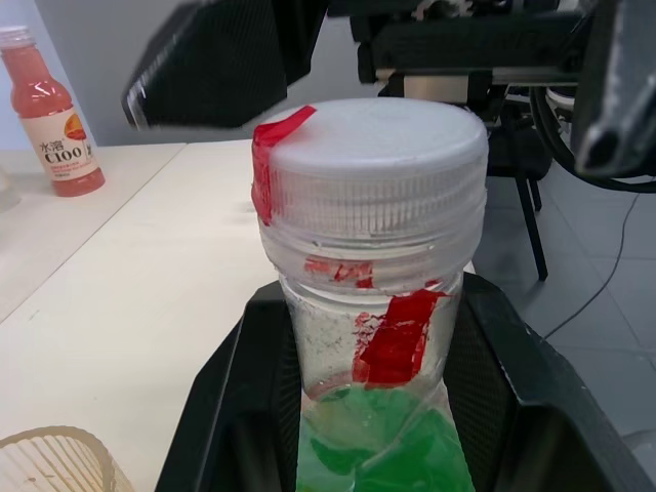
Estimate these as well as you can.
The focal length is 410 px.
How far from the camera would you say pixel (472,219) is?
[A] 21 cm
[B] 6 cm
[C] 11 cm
B
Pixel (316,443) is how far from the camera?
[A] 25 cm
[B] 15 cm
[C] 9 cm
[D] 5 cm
C
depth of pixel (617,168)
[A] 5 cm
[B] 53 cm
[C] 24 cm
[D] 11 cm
A
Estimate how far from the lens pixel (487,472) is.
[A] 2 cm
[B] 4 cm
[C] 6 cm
C
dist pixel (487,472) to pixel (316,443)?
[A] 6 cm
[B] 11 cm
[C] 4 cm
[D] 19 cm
C
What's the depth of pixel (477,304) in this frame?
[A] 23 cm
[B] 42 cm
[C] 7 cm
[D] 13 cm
C
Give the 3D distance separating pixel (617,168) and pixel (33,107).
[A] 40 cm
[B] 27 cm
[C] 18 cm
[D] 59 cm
D
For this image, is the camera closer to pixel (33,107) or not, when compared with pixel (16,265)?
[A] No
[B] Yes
A
